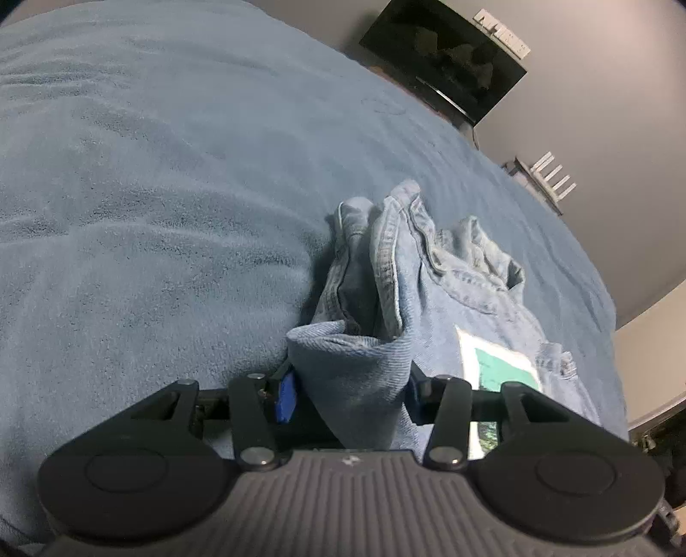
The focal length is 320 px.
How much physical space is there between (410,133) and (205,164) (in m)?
0.488

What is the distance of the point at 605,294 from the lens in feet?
2.657

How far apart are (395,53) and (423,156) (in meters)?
1.251

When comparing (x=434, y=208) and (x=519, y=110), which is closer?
(x=434, y=208)

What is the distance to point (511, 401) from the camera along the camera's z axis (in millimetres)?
81

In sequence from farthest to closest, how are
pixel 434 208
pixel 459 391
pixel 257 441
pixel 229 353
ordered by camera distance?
pixel 434 208 > pixel 229 353 > pixel 459 391 > pixel 257 441

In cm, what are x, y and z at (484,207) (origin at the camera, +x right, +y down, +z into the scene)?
(27.9, -16.4, 59.8)

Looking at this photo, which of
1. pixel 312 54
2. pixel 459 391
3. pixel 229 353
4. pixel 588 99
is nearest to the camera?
pixel 459 391

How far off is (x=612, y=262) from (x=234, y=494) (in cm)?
265.6

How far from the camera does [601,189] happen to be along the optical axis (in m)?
1.521

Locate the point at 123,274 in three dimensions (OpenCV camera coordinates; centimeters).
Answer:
(-14.0, -0.8, 16.1)

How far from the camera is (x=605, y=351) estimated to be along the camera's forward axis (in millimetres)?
653

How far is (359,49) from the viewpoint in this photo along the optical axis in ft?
4.661

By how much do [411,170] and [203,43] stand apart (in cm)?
41.4

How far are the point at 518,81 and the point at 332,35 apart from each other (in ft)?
3.469

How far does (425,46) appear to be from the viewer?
1265 millimetres

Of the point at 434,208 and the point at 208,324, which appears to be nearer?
the point at 208,324

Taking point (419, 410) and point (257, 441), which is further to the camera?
point (419, 410)

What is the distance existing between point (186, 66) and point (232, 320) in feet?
1.196

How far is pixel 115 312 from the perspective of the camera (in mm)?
148

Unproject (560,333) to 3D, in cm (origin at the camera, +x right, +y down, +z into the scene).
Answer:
(42.5, 9.3, 53.2)

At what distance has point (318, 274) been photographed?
251 mm

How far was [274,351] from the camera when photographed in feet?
0.649
